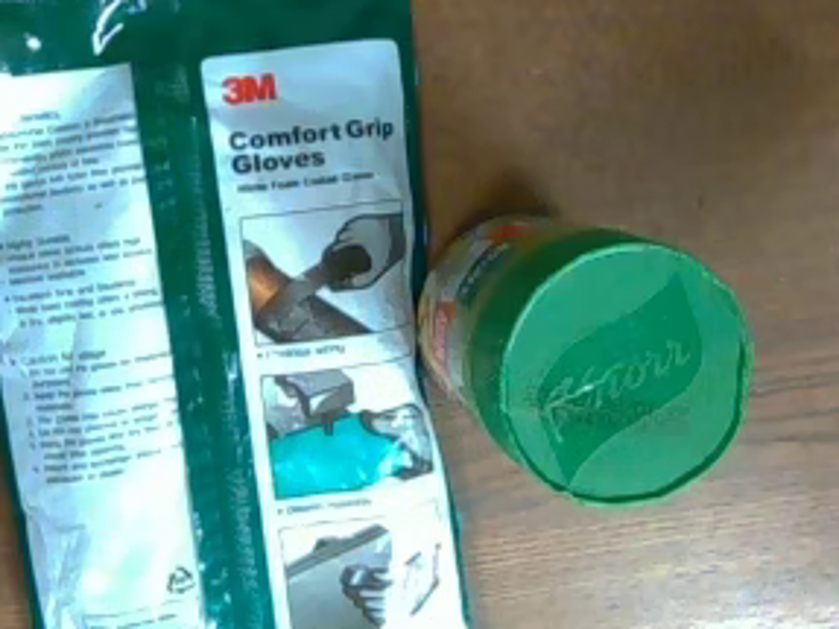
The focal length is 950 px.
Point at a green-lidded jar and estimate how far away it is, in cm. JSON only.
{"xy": [586, 337], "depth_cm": 22.5}
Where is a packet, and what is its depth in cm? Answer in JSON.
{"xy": [171, 42], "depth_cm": 27.2}
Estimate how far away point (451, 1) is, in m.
0.297
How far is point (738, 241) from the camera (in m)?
0.321
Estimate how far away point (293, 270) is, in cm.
28.2
